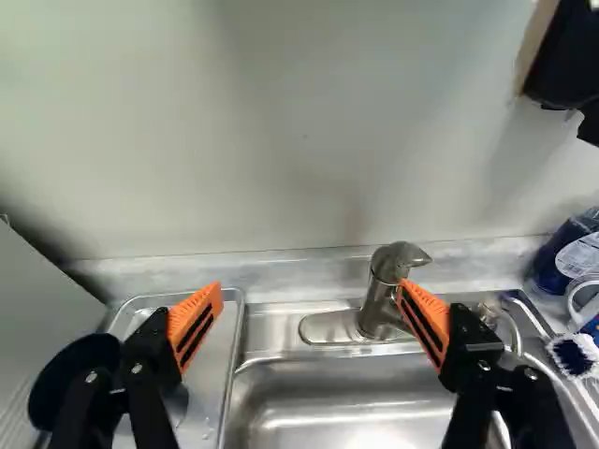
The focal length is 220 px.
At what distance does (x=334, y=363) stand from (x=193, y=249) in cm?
31.7

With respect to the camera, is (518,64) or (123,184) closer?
(518,64)

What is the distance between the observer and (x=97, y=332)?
1.276ft

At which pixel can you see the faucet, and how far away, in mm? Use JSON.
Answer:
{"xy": [380, 296], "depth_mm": 303}

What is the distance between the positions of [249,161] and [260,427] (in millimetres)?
509

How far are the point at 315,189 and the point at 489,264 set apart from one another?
36.9 cm

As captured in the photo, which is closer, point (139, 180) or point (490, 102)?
point (490, 102)

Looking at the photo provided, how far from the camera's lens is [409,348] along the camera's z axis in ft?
1.232

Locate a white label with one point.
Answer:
(582,256)

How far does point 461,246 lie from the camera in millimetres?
410

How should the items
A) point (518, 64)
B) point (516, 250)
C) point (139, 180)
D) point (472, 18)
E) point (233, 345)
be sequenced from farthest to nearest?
1. point (516, 250)
2. point (233, 345)
3. point (139, 180)
4. point (518, 64)
5. point (472, 18)

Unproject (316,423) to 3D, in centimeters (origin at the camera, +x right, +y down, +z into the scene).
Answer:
(1.7, 38.8, 45.5)

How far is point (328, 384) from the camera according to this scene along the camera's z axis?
17.47 inches

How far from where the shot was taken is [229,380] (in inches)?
13.07

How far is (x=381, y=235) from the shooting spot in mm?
401

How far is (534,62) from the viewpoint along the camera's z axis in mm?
226

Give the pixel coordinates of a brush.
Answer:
[571, 355]

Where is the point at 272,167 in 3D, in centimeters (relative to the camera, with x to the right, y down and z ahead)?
(-4.8, -8.9, 30.3)

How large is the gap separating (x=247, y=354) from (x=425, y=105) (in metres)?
0.442

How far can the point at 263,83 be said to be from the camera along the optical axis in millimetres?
236
